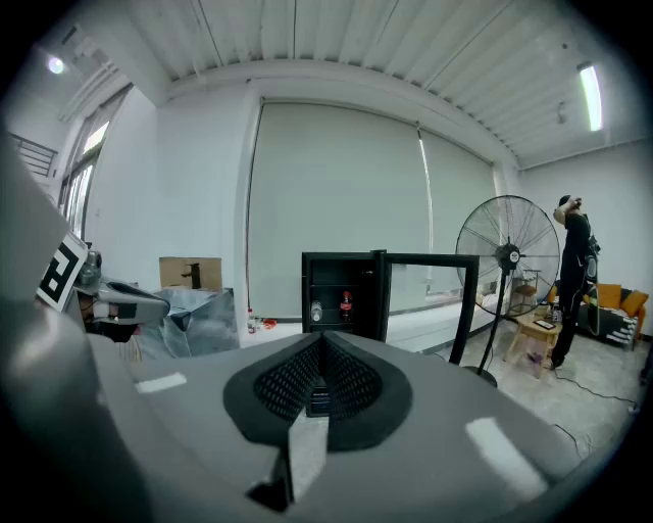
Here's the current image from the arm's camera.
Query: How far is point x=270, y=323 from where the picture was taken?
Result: Roughly 128.6 centimeters.
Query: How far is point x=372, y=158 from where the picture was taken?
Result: Roughly 132.8 centimeters.
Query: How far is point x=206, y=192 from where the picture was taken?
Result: Roughly 95.4 centimeters.
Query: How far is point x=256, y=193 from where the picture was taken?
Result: Roughly 121.5 centimeters.
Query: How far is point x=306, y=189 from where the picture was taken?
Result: Roughly 126.2 centimeters.
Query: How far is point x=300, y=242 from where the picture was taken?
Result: Roughly 128.3 centimeters.
